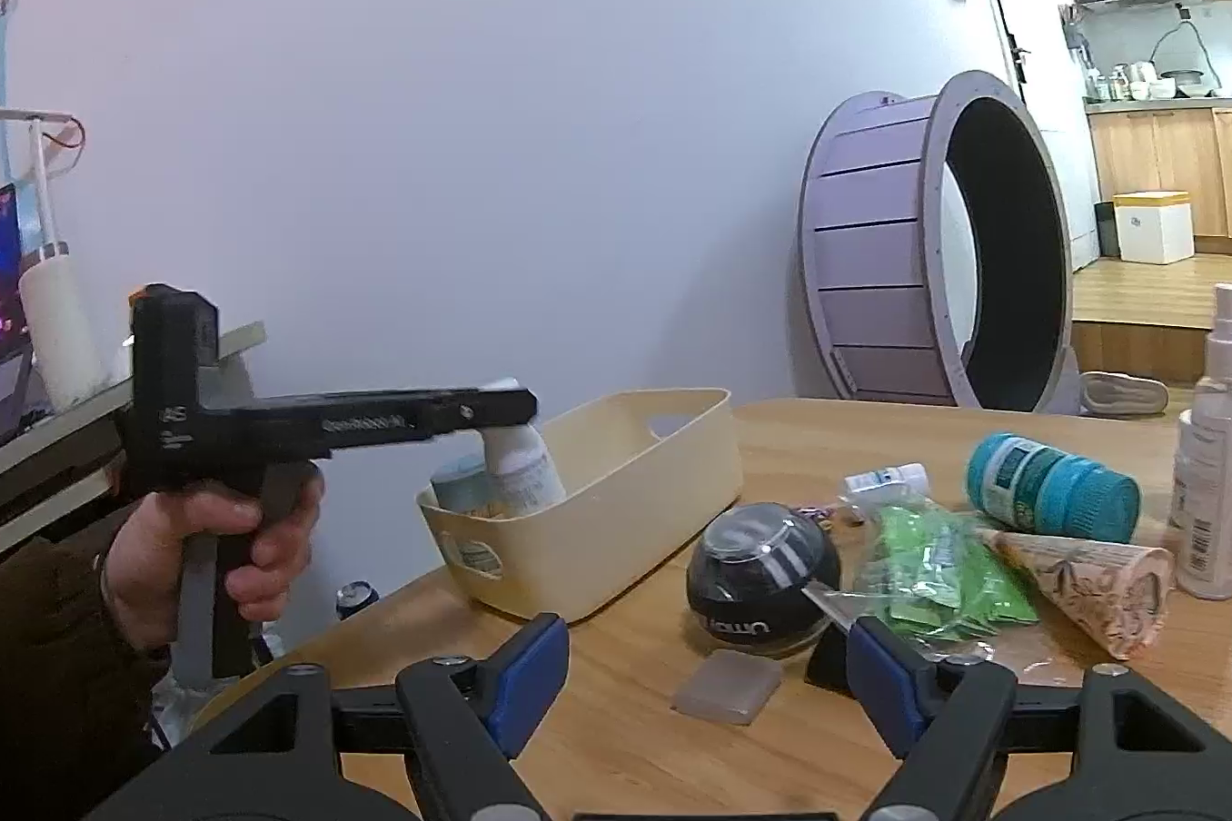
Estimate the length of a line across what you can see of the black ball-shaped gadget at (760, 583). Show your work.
Real size ≈ 6.9 cm
Endpoints: (746, 653), (777, 504)
Apparent size = √((777 − 746)² + (653 − 504)²) = 152 px
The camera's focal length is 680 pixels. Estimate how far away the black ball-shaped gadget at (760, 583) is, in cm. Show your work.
Depth = focal length × real size ÷ apparent size = 680 × 6.9 ÷ 152 = 30.9 cm
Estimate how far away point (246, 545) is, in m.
0.26
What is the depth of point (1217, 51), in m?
2.31
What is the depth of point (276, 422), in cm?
23.6
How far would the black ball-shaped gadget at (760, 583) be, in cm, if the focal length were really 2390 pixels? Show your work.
Depth = focal length × real size ÷ apparent size = 2390 × 6.9 ÷ 152 = 108.5 cm
